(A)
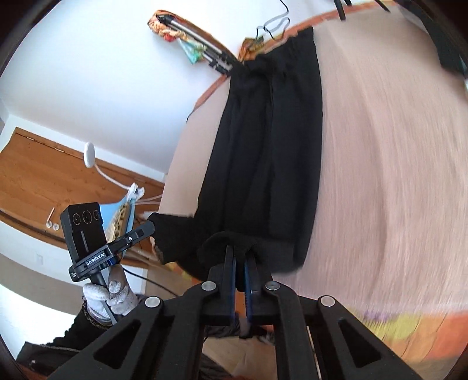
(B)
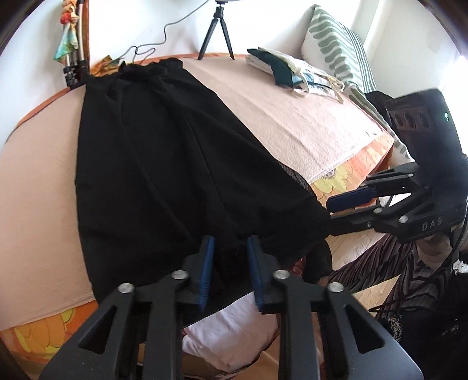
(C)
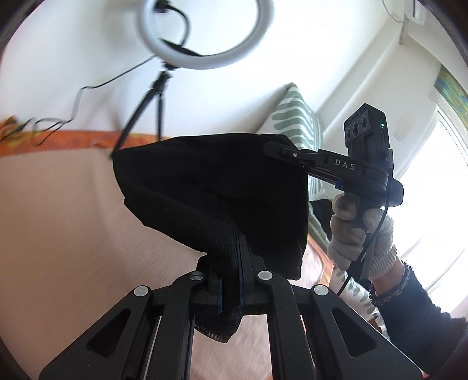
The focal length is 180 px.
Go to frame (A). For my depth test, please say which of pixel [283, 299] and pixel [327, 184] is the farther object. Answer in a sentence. Of pixel [283, 299] and pixel [327, 184], the more distant from the viewpoint is pixel [327, 184].
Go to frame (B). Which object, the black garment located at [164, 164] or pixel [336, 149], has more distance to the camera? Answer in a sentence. Measured from the camera, the farther of the black garment located at [164, 164] and pixel [336, 149] is pixel [336, 149].
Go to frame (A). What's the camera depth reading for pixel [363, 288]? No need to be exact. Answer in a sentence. Looking through the camera, pixel [363, 288] is about 12 centimetres away.
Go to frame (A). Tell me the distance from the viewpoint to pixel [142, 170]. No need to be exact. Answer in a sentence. The picture puts pixel [142, 170] at a depth of 155 centimetres.
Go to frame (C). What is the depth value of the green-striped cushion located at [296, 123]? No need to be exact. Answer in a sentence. The green-striped cushion located at [296, 123] is at a depth of 67 centimetres.
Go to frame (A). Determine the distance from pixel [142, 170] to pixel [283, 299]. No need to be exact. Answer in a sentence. Taking depth into account, pixel [142, 170] and pixel [283, 299] are 179 centimetres apart.
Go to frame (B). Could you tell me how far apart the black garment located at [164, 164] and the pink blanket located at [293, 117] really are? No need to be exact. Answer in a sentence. In the real scene, the black garment located at [164, 164] and the pink blanket located at [293, 117] are separated by 23 centimetres, point to point.
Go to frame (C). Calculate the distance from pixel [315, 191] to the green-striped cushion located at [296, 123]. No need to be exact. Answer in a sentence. The straight-line distance between pixel [315, 191] and the green-striped cushion located at [296, 123] is 50 centimetres.
